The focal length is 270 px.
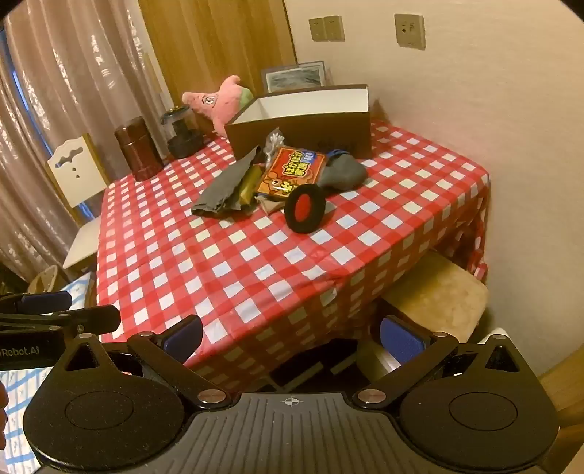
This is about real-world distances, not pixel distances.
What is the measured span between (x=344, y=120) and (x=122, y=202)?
25.70 inches

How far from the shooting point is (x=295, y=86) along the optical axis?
80.0 centimetres

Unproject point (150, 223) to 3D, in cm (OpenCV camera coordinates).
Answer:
(-33.3, -6.8, 58.1)

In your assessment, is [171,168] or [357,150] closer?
[357,150]

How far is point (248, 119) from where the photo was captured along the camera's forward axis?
0.691 m

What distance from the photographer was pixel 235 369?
386 millimetres

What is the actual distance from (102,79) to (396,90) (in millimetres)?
1581

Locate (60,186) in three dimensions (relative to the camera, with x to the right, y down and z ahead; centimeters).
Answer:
(-140.5, -40.1, 117.9)

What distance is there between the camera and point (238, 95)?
30.39 inches

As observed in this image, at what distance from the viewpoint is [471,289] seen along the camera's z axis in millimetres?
523

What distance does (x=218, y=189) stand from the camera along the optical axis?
1.806ft

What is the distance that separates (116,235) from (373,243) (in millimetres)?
584

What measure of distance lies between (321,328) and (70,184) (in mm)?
1655

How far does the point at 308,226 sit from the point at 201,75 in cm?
72.4

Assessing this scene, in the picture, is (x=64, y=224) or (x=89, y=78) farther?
(x=64, y=224)

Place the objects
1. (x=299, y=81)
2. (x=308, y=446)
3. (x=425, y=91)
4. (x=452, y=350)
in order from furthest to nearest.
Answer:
1. (x=299, y=81)
2. (x=425, y=91)
3. (x=452, y=350)
4. (x=308, y=446)

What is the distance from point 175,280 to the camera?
1.448 ft

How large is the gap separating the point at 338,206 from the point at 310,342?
24.9cm

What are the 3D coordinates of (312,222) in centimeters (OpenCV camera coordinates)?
(3.4, -4.9, 45.1)

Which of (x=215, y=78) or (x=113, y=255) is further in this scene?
(x=215, y=78)

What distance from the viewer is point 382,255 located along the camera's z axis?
398mm

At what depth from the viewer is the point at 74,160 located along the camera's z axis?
3.722ft

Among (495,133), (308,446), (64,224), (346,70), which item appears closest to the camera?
(308,446)
